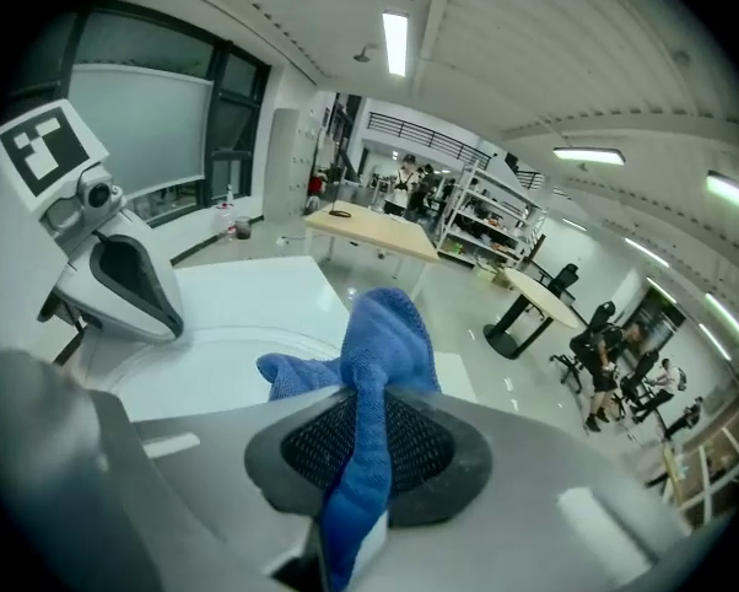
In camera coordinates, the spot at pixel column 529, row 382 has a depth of 57.9 in.
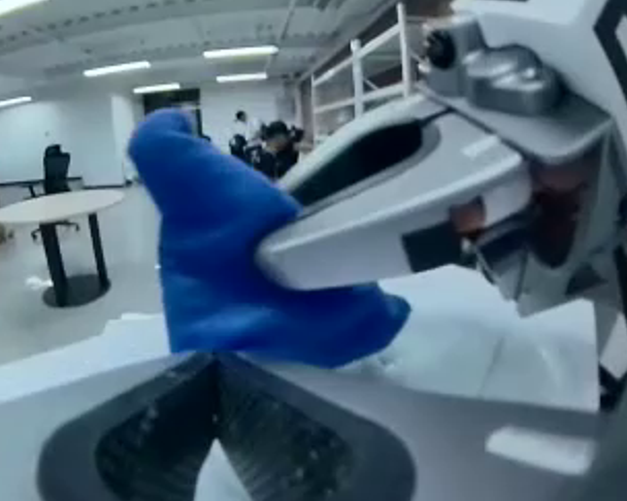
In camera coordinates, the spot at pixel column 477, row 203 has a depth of 4.0 in.
